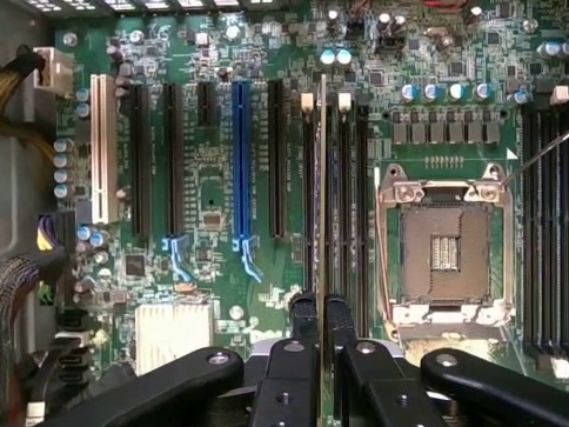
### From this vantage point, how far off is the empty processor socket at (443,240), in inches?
Approx. 10.4 in

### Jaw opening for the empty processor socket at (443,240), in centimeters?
Approx. 4.9 cm

